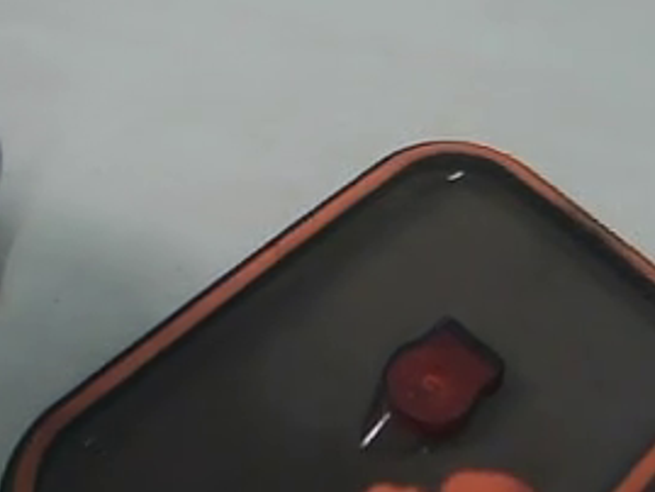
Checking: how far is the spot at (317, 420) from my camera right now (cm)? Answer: 38.5 cm
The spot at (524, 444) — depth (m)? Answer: 0.383 m
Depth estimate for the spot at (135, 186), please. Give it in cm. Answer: 44.2 cm
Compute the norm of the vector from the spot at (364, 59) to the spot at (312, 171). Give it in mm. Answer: 63 mm
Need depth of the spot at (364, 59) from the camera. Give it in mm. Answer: 485 mm
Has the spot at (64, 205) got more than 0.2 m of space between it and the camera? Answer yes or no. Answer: yes
